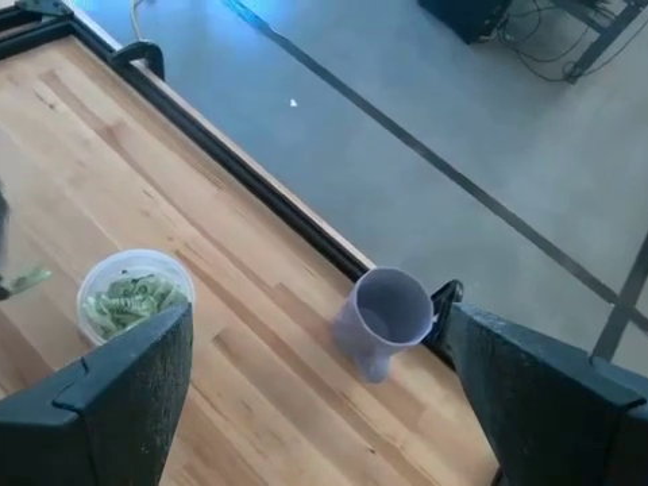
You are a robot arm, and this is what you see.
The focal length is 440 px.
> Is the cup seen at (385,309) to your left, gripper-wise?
no
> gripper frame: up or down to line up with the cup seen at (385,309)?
down
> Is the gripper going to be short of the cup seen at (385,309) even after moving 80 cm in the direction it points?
no
